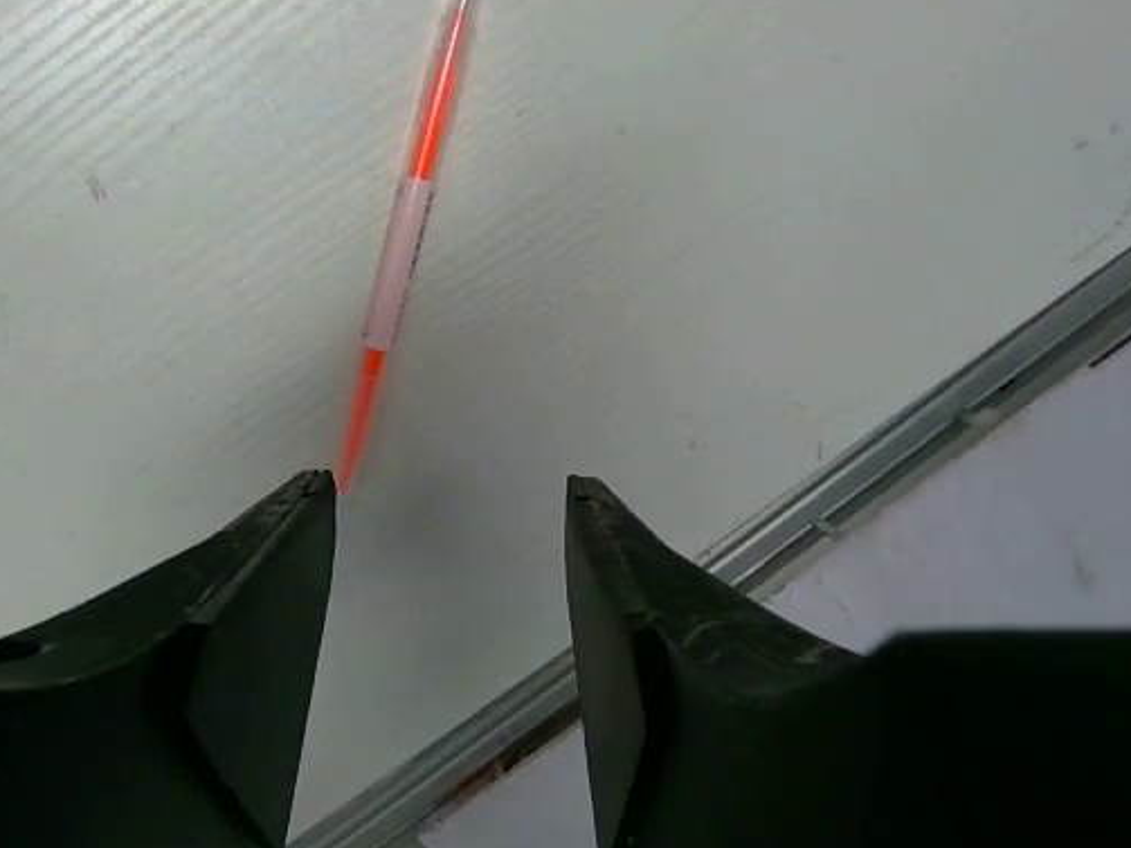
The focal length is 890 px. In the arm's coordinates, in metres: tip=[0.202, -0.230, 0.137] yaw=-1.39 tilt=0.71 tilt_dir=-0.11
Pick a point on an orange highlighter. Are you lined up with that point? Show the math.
Orange highlighter: pixel (417, 190)
Where the gripper would land if lowered straight down: (374, 374)
Error right in the picture ~ 0.012 m
Error up in the picture ~ 0.052 m
Picture right, in the arm's axes = (cos(yaw), sin(yaw)) = (cos(-1.39), sin(-1.39)) = (0.180, -0.984)
Picture up, in the arm's axes = (-sin(yaw), cos(yaw)) = (0.984, 0.180)
Move = error right * picture right + error up * picture up = 0.012 * (0.180, -0.984) + 0.052 * (0.984, 0.180) = (0.053, -0.002) m
Goal = tip + move = (0.202, -0.230) + (0.053, -0.002) = (0.255, -0.232) m
Distance to move = sqrt(0.053**2 + (-0.002)**2) = 0.053 m
Lined up (within 0.02 m)? 0.053 >= 0.02, so no
